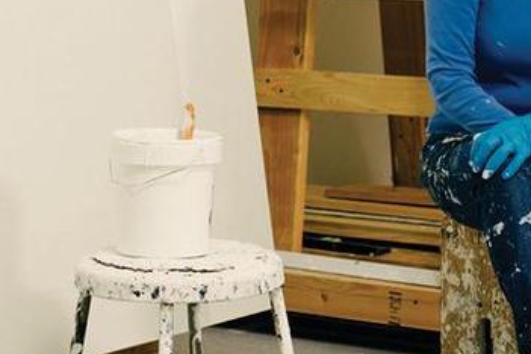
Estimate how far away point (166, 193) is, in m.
2.89
